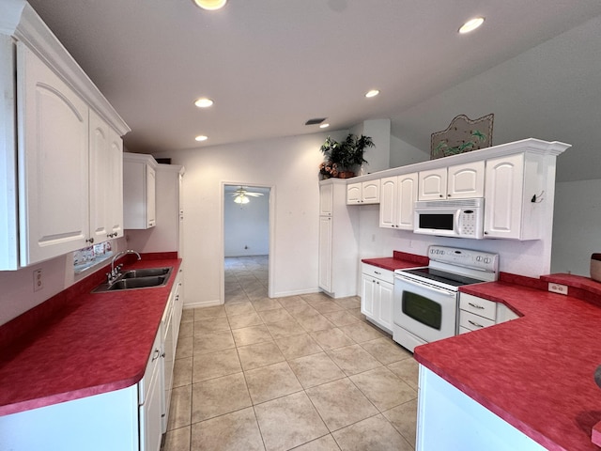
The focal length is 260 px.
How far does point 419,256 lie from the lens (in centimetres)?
345

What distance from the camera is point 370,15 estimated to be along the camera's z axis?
4.96 ft

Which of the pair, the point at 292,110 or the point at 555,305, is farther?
the point at 292,110

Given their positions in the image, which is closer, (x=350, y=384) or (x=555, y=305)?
(x=555, y=305)

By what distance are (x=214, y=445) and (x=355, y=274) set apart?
3414 millimetres

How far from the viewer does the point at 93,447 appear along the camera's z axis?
100 centimetres

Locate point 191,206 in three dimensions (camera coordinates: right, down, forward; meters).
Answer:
(-1.71, -0.30, 4.01)

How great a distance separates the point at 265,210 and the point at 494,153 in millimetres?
7968

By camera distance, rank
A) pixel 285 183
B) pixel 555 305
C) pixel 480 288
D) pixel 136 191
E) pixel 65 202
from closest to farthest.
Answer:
pixel 65 202 → pixel 555 305 → pixel 480 288 → pixel 136 191 → pixel 285 183

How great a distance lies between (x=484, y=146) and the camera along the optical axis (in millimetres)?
3035

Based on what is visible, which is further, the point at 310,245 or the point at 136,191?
the point at 310,245

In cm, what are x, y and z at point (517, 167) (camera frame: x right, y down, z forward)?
(180, -48, 212)

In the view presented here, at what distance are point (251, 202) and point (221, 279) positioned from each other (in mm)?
5548

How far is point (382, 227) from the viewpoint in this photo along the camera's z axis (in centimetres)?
388

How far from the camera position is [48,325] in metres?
1.41

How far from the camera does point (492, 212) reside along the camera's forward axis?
2.30m

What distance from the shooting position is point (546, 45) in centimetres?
214

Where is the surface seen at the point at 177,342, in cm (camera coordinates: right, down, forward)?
(-141, 133, 292)

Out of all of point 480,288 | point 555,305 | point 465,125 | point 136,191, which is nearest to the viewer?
point 555,305

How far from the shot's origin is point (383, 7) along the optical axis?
4.78 ft

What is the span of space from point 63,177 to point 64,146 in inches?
5.3

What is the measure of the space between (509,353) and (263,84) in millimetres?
2347

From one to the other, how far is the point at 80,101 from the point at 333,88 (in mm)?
2047
